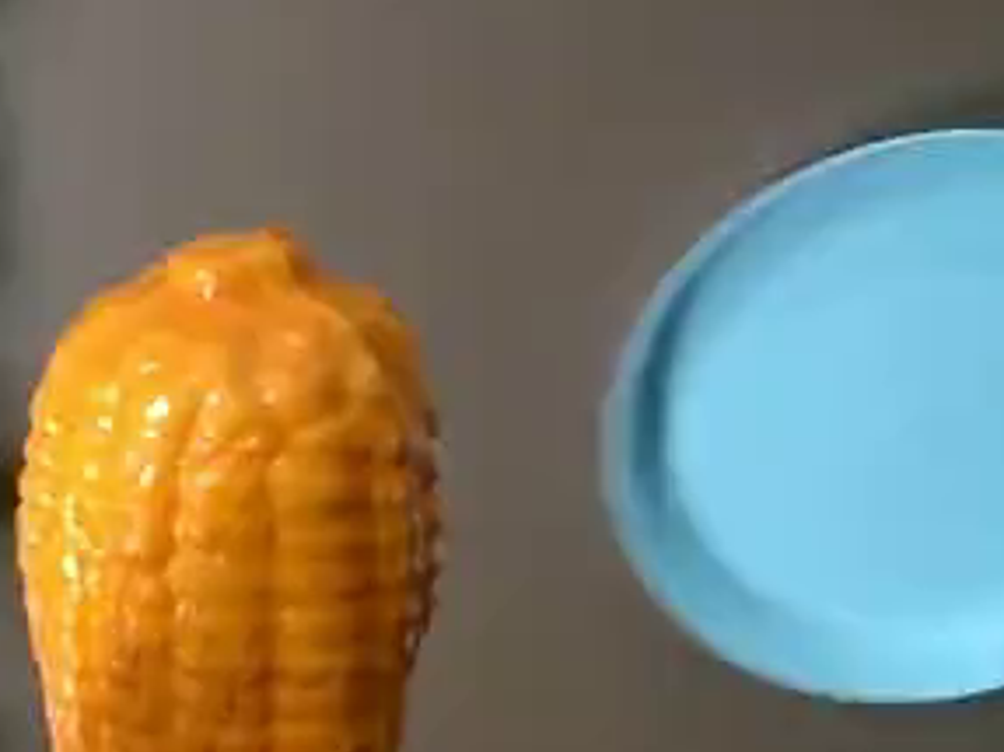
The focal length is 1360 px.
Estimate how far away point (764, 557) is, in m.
0.434
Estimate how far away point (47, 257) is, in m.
0.423
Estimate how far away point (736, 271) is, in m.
0.400
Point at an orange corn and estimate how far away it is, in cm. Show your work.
Pixel: (225, 484)
Edge pixels: (47, 713), (400, 713)
Size in the image = 400 − 47 = 353 px
Physical size ≈ 3.6 cm
Distance from the camera = focal length × physical size ÷ size in the image = 1360 × 3.6 ÷ 353 = 13.9 cm
